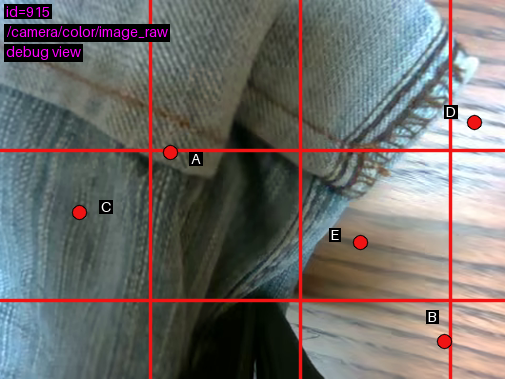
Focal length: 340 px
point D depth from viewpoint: 3.5 inches.
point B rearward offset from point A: 0.8 inches.
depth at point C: 3.7 inches.
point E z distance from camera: 4.0 inches.
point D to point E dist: 1.8 inches.
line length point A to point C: 1.4 inches.
